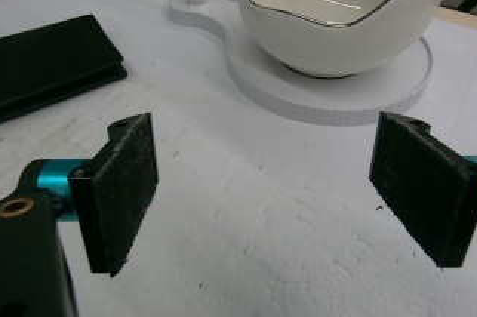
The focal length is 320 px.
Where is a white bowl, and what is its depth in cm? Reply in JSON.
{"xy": [344, 39], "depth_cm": 18.4}
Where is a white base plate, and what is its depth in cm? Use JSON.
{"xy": [339, 102], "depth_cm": 22.3}
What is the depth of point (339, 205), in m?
0.18
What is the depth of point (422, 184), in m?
0.09
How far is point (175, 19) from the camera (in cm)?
32.1
